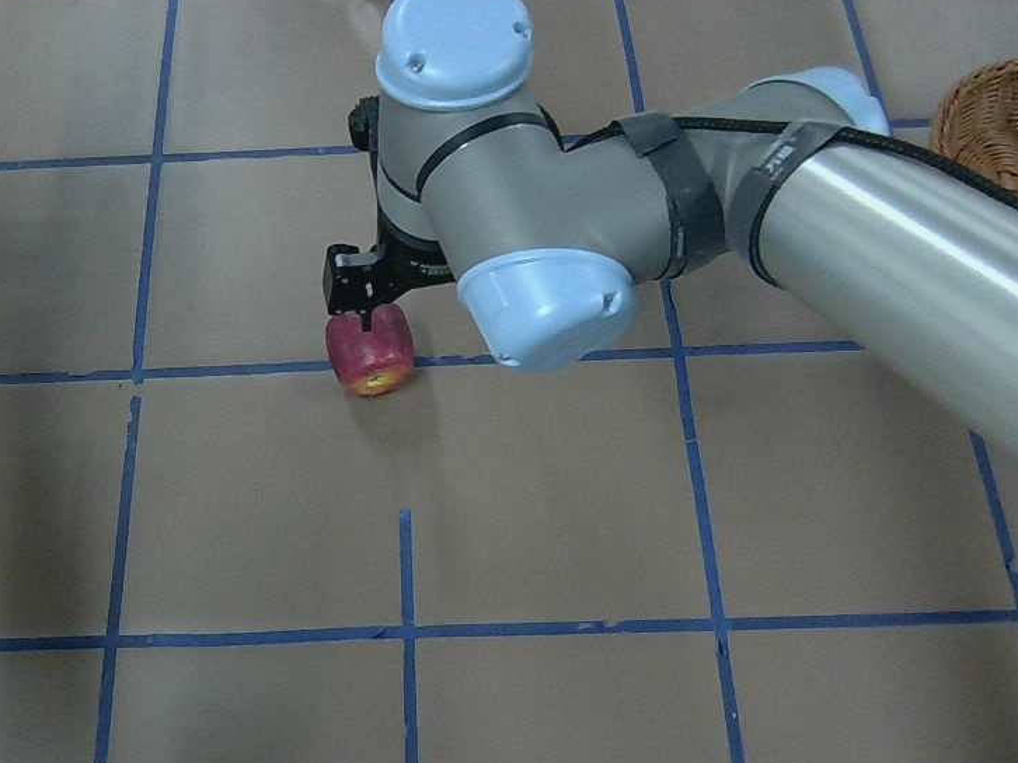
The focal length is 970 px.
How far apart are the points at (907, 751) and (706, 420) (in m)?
0.29
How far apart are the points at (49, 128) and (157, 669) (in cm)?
57.6
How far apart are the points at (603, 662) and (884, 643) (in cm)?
22.1
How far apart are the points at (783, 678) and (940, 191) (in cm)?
48.7
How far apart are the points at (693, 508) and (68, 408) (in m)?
0.56
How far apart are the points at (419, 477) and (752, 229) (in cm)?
43.7
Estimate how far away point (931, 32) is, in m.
1.00
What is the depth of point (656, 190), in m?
0.46
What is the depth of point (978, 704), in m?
0.74
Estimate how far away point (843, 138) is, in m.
0.43
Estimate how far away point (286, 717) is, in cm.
76.7
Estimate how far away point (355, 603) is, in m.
0.80
